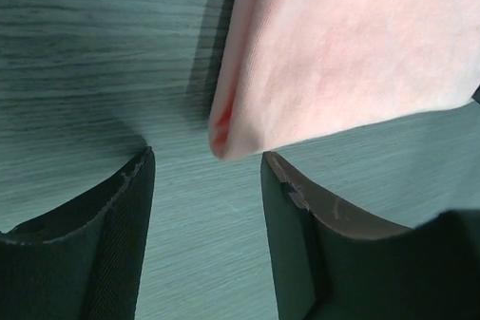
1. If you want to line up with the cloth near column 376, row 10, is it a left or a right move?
That's right.
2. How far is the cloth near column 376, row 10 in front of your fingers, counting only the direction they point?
The cloth near column 376, row 10: 56 mm.
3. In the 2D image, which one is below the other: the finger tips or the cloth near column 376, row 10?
In the 2D image, the finger tips are below the cloth near column 376, row 10.
